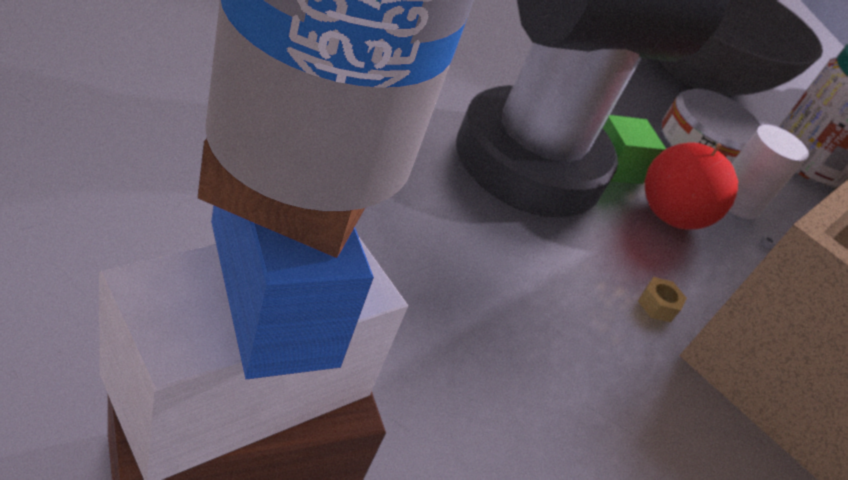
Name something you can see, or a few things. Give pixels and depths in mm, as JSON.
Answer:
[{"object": "block", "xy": [632, 147], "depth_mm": 576}, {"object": "bowl", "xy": [757, 36], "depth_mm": 813}]

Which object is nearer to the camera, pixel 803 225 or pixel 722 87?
pixel 803 225

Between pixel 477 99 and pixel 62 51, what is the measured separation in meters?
0.293

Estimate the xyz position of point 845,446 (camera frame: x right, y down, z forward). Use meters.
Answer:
(0.237, 0.116, 0.423)

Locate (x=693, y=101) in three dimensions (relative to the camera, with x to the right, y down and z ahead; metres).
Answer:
(0.238, -0.122, 0.662)

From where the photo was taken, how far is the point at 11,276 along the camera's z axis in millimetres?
380

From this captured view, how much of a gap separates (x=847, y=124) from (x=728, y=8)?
0.236 m

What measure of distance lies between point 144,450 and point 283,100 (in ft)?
0.480

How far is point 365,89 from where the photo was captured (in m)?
0.172

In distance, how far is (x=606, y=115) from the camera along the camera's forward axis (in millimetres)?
523

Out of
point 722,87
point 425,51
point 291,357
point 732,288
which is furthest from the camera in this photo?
point 722,87

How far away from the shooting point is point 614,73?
0.486m

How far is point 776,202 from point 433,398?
1.337 ft

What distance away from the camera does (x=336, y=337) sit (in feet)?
0.773

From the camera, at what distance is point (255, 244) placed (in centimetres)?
21.5

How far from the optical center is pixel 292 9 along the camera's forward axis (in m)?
0.160

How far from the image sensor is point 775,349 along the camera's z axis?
1.421ft

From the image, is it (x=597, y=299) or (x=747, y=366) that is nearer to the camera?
(x=747, y=366)
